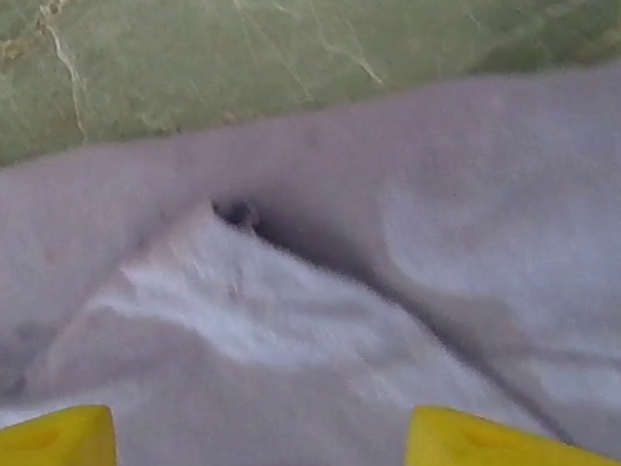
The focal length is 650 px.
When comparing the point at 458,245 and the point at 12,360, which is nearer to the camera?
the point at 458,245

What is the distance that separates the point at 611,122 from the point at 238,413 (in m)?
0.118

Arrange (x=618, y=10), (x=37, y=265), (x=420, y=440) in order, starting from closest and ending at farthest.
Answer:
(x=420, y=440) → (x=618, y=10) → (x=37, y=265)

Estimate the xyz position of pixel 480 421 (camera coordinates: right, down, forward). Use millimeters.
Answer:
(22, 24, 87)

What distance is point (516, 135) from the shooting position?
0.140 meters

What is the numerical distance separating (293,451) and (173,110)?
9.7cm

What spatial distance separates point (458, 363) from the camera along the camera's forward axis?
0.519 feet

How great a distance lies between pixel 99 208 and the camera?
0.178 metres

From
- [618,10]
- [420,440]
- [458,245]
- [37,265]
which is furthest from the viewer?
[37,265]

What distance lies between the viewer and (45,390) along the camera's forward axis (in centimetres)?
19.6

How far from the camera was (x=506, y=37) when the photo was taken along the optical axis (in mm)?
135

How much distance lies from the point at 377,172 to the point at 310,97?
23 millimetres

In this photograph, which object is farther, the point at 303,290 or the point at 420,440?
the point at 303,290

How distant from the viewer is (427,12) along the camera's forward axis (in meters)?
0.138

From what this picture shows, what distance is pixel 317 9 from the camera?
14.5 cm

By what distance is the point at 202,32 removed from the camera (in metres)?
0.155

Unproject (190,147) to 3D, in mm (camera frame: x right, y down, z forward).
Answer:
(-31, -22, 164)

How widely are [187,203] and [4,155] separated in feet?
0.203

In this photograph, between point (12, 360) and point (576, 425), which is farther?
point (12, 360)

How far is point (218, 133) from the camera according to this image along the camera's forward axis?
16.1 cm

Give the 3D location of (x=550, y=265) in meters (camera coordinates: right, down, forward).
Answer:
(0.051, 0.007, 0.145)

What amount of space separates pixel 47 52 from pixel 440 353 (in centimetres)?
12.9

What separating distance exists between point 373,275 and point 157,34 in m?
0.080
